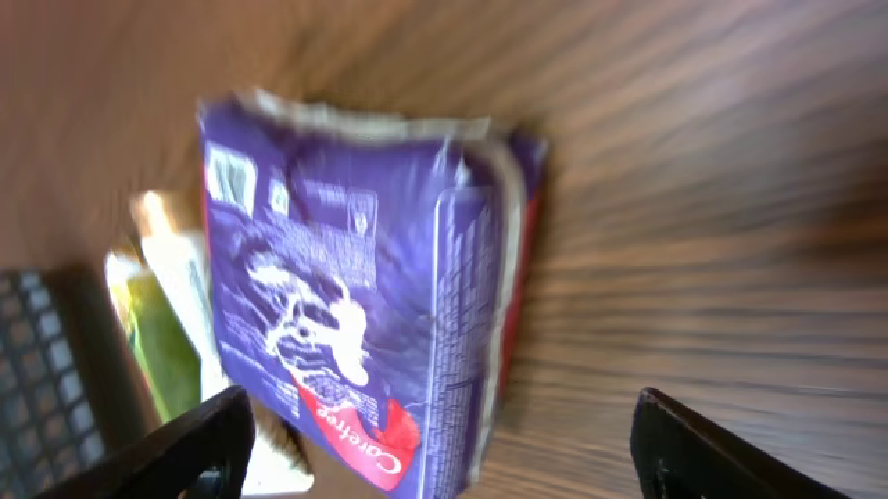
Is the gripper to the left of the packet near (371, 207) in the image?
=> no
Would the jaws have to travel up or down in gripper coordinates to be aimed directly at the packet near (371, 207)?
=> up
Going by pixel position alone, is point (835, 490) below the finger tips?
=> yes
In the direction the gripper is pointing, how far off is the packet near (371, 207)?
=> 4.5 cm
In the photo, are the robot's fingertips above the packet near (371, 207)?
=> no
